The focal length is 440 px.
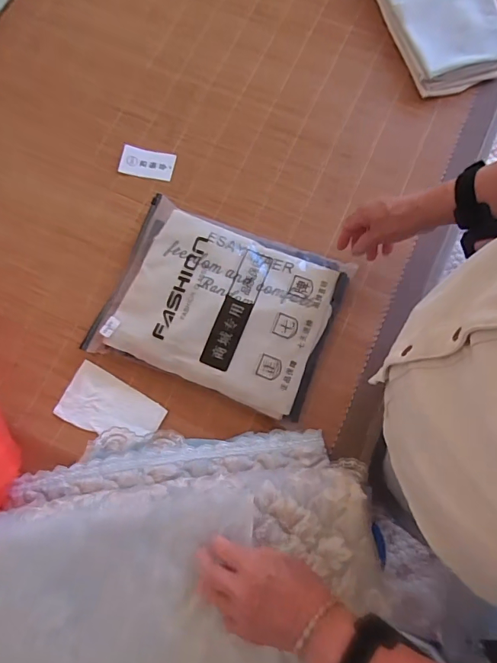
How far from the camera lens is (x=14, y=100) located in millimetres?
809

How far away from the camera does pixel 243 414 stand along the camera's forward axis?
0.641m

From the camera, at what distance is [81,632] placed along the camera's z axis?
475mm

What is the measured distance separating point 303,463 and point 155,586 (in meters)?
0.228

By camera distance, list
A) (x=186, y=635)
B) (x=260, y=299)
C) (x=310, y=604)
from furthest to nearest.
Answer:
(x=260, y=299) → (x=186, y=635) → (x=310, y=604)

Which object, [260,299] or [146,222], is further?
[146,222]

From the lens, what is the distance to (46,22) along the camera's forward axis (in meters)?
0.867

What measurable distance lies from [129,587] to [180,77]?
82.7 centimetres

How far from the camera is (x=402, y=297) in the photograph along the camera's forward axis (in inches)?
26.89

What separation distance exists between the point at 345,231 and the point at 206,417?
334mm

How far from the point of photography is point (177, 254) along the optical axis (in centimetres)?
67.2

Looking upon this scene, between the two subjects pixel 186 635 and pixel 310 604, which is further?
pixel 186 635

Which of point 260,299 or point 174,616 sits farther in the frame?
point 260,299

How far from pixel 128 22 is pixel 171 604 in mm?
980

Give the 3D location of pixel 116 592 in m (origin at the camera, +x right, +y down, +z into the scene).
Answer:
(-0.143, 0.283, 0.478)

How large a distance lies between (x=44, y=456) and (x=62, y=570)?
0.198 metres

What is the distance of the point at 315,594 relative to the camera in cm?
40.3

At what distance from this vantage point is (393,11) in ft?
2.621

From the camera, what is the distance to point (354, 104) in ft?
2.547

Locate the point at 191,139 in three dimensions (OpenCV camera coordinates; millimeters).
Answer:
(-100, -339, 777)

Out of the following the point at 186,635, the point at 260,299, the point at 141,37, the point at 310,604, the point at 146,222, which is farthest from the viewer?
the point at 141,37

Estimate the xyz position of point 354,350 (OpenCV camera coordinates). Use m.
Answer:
(0.159, 0.028, 0.663)

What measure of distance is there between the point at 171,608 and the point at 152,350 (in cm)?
32.0
